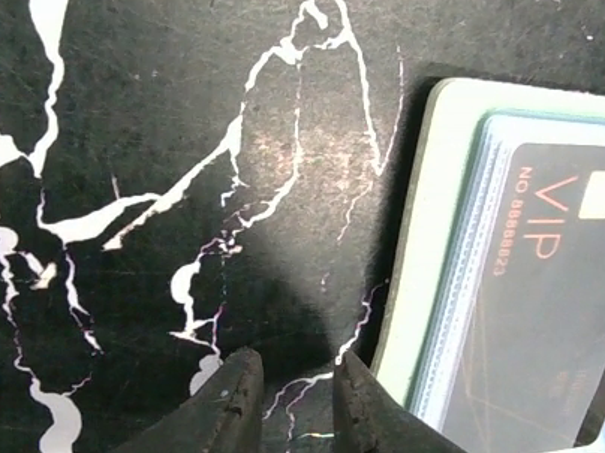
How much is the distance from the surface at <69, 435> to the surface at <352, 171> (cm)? 8.6 cm
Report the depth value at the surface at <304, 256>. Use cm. 14.2 cm
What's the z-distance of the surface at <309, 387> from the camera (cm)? 15.5 cm
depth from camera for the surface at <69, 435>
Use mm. 141 mm
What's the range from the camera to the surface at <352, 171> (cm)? 13.8 cm
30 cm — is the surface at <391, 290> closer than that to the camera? yes
